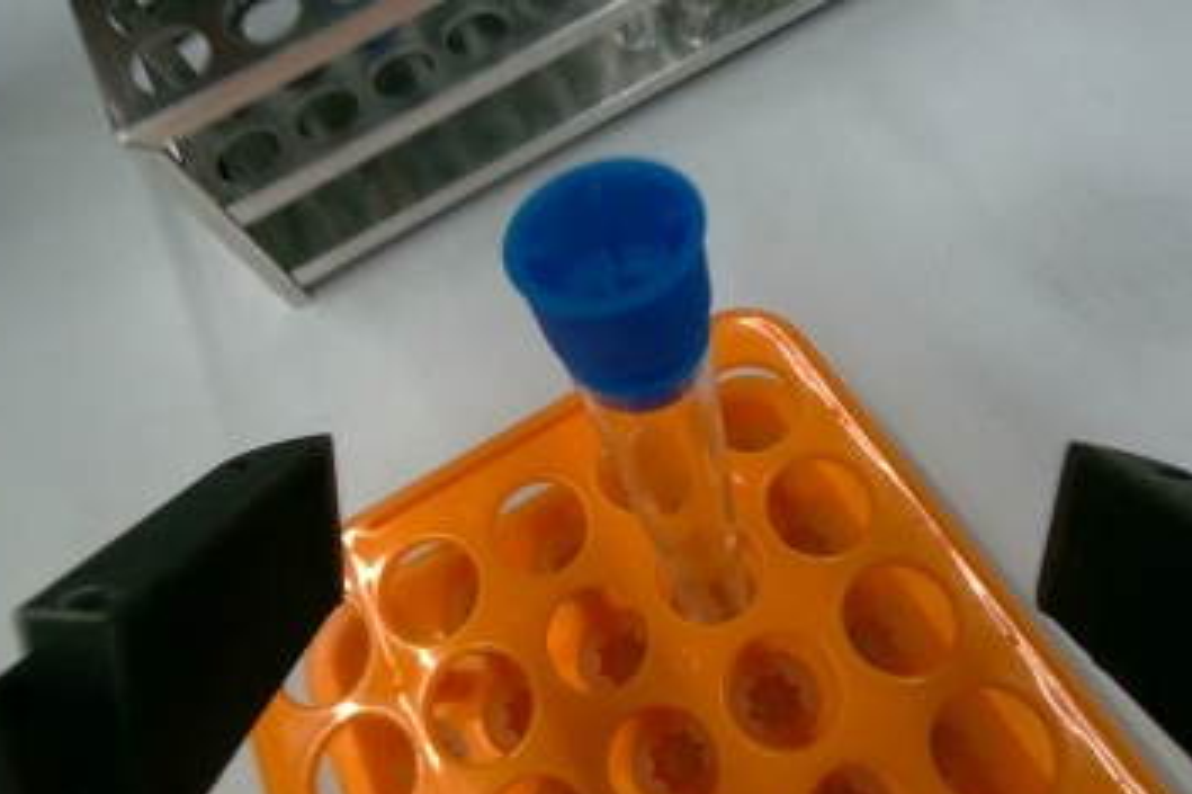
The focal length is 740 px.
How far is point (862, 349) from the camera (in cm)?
19.2
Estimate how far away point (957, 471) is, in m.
0.175
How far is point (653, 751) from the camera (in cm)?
12.0
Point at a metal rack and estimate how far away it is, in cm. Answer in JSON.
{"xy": [329, 116], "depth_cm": 19.6}
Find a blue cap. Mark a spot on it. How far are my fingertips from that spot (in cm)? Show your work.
Where the fingertips would meet: at (672, 448), depth ≈ 11.2 cm
Blue cap: at (606, 268), depth ≈ 5.9 cm
Ahead = object depth - fingertip depth = 5.9 - 11.2 = -5.3 cm
Right of the fingertips ≈ -0.9 cm
Down from the fingertips ≈ -1.7 cm
Straight-line distance = √(ahead² + right² + down²) = √((-5.3)² + (-0.9)² + (-1.7)²) = 5.6 cm
